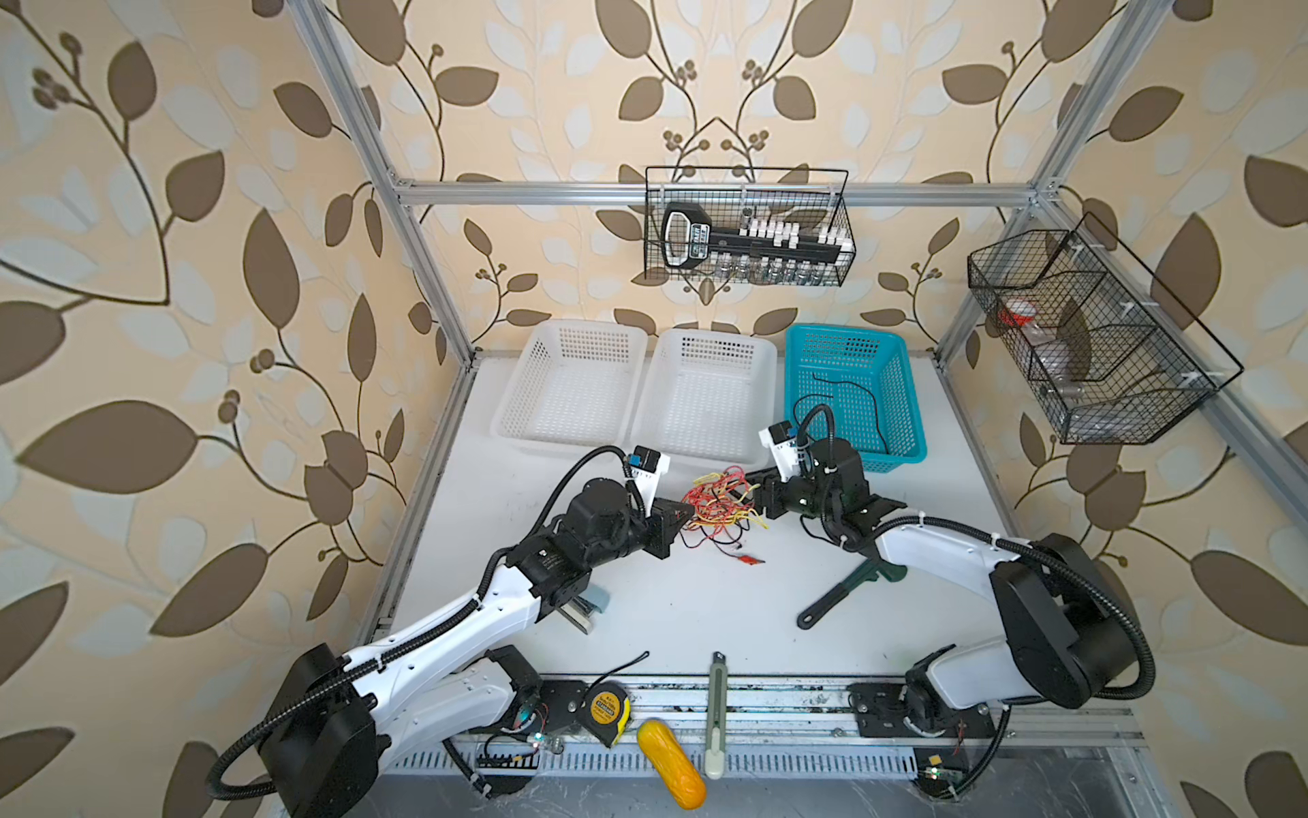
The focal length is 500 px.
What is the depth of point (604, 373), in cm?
118.8
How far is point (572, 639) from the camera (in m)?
0.832
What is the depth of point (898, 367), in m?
1.084
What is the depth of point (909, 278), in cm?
109.0
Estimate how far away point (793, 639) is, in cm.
82.1
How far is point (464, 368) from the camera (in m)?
1.269
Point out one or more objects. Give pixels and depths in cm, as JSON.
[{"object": "green black pipe wrench", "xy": [805, 617], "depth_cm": 83.2}, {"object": "aluminium frame", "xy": [608, 722], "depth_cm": 71.1}, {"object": "yellow black tape measure", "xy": [605, 708], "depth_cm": 72.4}, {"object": "white utility knife", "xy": [717, 671], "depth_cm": 77.9}, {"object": "yellow corn cob toy", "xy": [670, 759], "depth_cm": 68.1}, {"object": "black socket tool set", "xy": [690, 238], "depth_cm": 85.5}]
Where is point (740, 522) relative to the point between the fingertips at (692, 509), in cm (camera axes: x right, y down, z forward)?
7.1, 1.5, -2.0
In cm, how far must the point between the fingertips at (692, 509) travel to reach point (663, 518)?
11.2
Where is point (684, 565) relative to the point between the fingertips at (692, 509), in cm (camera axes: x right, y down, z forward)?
-0.9, 12.8, 13.5
